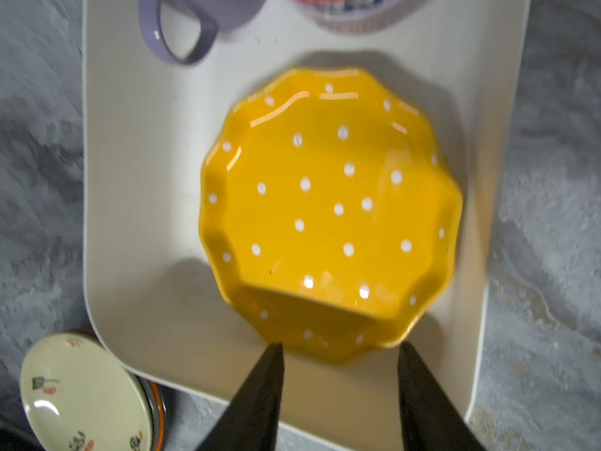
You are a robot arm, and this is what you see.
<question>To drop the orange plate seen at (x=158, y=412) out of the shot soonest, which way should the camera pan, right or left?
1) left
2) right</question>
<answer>2) right</answer>
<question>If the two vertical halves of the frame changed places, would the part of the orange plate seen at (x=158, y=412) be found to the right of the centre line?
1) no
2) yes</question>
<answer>2) yes</answer>
